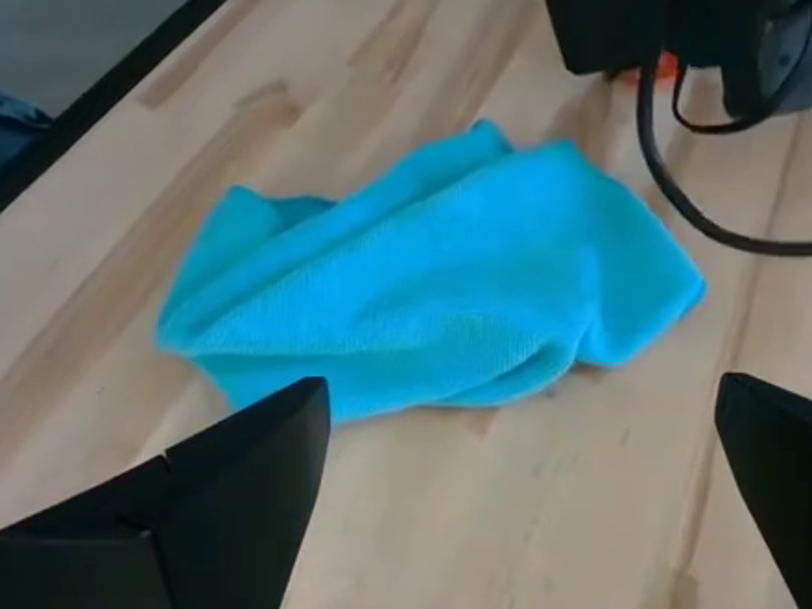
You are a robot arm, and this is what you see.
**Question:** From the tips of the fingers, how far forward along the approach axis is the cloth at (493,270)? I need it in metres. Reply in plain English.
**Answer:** The approach-axis offset between the TCP and the cloth at (493,270) is 0.158m.

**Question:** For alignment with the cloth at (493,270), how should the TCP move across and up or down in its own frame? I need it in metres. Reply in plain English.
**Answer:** To line the gripper up with the cloth at (493,270) in its own frame, it should move 0.005m left and 0.023m down.

